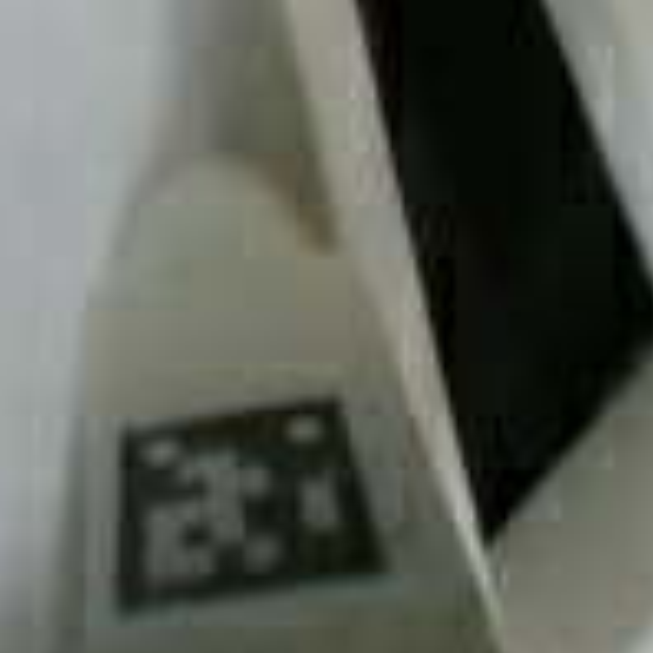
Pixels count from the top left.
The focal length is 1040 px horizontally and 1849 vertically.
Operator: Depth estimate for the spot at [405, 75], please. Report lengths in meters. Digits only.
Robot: 0.141
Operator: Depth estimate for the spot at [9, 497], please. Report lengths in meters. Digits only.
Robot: 0.128
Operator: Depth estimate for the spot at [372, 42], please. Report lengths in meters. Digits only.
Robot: 0.139
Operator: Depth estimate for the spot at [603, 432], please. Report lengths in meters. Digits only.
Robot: 0.148
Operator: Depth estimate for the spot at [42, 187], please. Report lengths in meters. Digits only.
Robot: 0.122
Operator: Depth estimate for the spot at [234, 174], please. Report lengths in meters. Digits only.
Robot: 0.124
